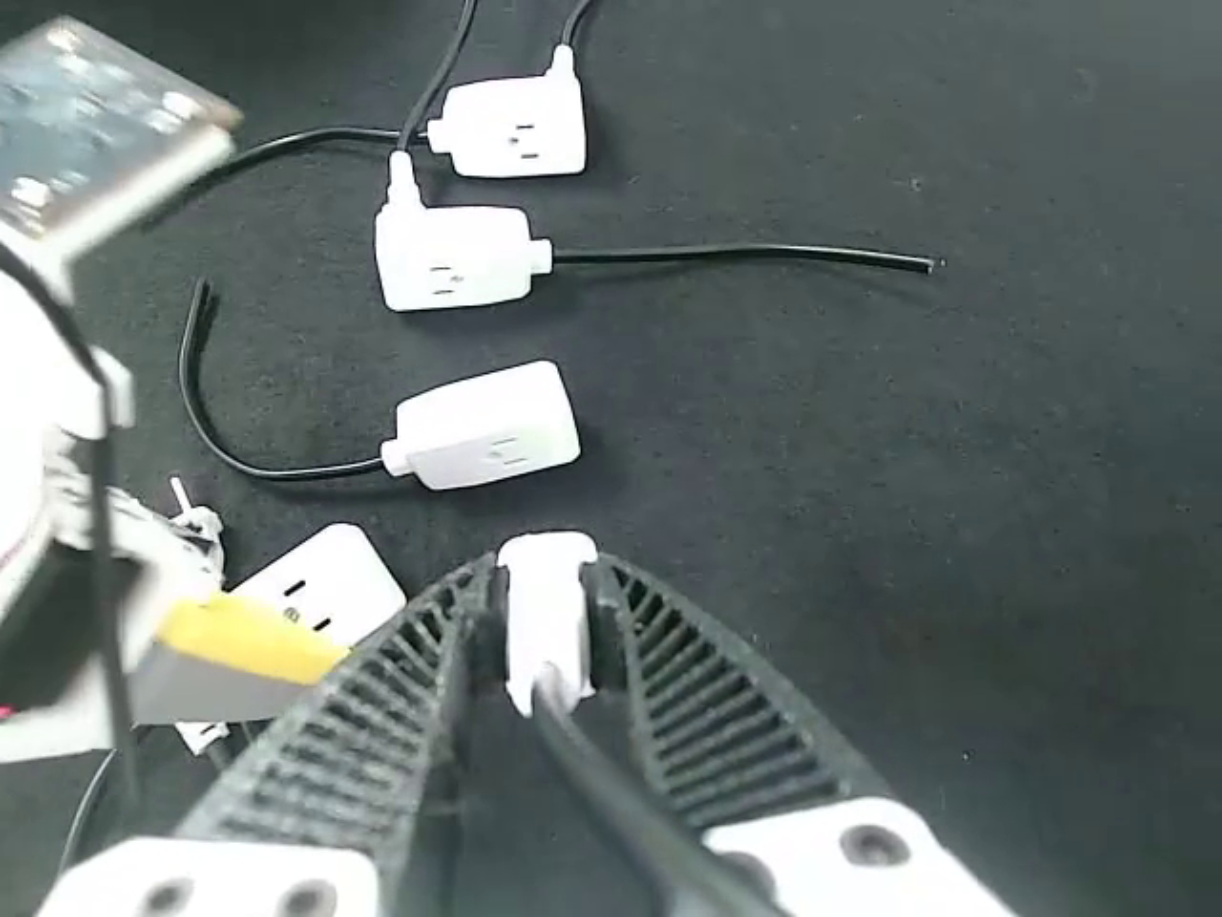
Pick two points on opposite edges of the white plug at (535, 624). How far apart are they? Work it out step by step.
Actual size ≈ 1.1 cm
Endpoints: (506, 627), (587, 621)
Size in pixels = √((587 − 506)² + (627 − 621)²) = 81 px
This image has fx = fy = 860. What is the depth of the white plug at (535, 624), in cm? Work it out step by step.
Depth = focal length × actual size ÷ size in pixels = 860 × 1.1 ÷ 81 = 11.7 cm
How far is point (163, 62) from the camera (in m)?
0.350
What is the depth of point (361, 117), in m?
0.328
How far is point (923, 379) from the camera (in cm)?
26.1
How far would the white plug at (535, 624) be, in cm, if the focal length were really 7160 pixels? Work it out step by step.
Depth = focal length × actual size ÷ size in pixels = 7160 × 1.1 ÷ 81 = 97.2 cm
